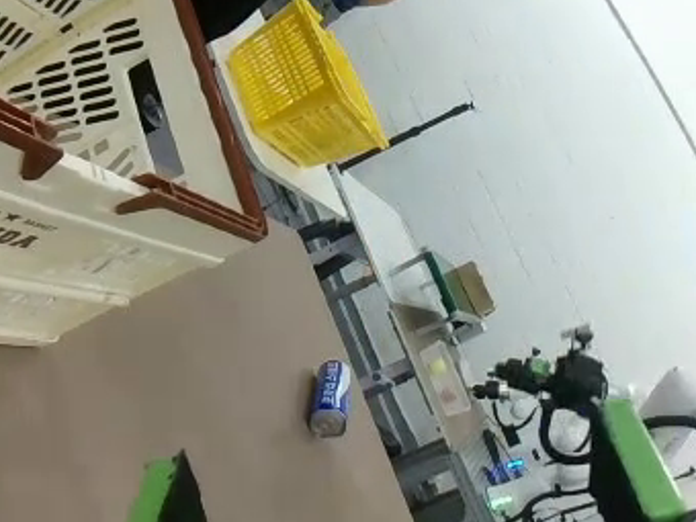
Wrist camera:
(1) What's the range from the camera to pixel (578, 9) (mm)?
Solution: 3982 mm
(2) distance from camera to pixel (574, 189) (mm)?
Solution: 4062 mm
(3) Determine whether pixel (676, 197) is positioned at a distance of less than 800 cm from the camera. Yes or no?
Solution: yes
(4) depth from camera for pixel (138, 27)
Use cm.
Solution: 55 cm
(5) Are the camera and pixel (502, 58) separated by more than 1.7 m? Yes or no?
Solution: yes
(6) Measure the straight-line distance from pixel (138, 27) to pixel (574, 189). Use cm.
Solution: 381 cm
